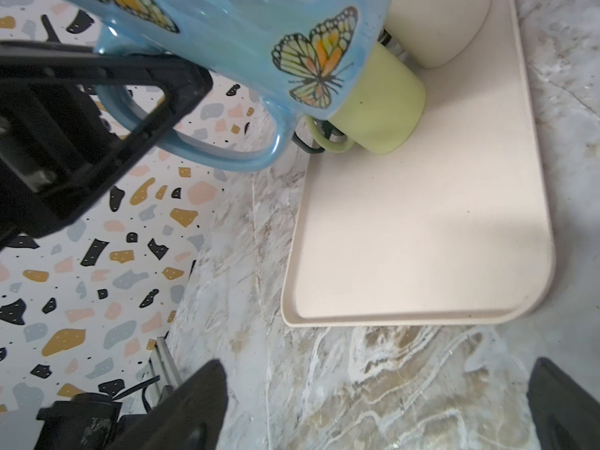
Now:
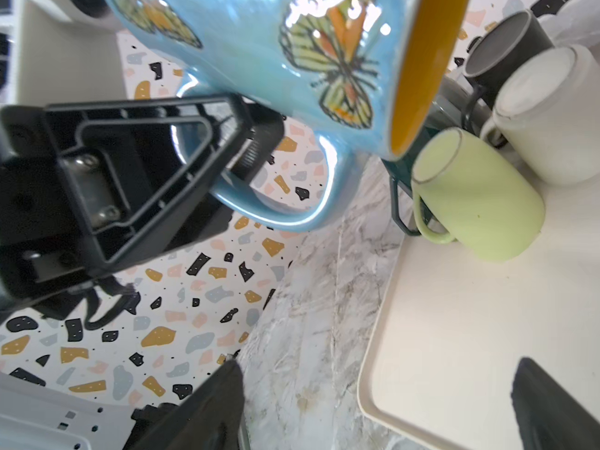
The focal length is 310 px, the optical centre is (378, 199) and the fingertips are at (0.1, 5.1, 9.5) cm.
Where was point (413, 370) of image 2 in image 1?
[330, 271]
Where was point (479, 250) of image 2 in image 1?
[376, 146]
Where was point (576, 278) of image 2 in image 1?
[453, 140]
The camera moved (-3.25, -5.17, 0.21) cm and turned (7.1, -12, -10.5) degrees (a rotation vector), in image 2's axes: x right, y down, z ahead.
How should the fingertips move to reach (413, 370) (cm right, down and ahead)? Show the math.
Match in image 1: (330, 271)
Lens distortion: small, but non-square pixels can throw off triangulation
Depth ≈ 29.5 cm
Right of the camera ≈ 3.3 cm
Down from the camera ≈ 15.2 cm
Offset = (right, down, depth) − fingertips = (3.3, 15.2, 29.5) − (0.1, 5.1, 9.5) = (3.2, 10.1, 20.0) cm
Between the fingers? no
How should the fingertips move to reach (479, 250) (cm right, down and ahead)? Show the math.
Match in image 1: (376, 146)
Lens distortion: small, but non-square pixels can throw off triangulation
Depth ≈ 28.5 cm
Right of the camera ≈ 9.3 cm
Down from the camera ≈ 4.4 cm
Offset = (right, down, depth) − fingertips = (9.3, 4.4, 28.5) − (0.1, 5.1, 9.5) = (9.2, -0.7, 19.0) cm
Between the fingers? no
